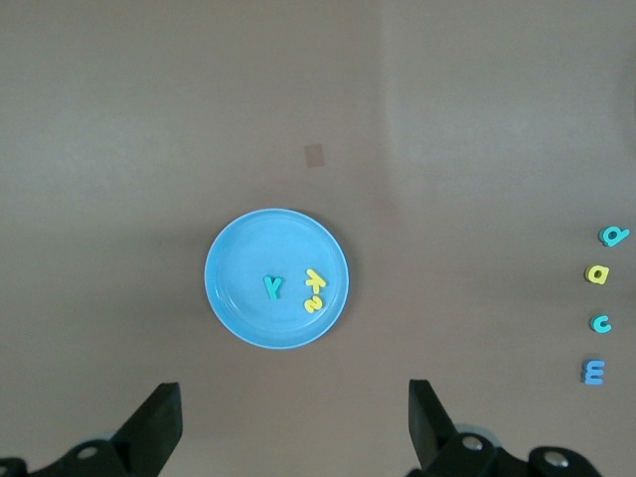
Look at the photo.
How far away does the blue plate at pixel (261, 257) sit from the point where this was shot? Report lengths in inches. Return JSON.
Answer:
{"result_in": 21.3}
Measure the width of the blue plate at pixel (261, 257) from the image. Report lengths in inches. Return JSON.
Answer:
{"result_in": 7.7}
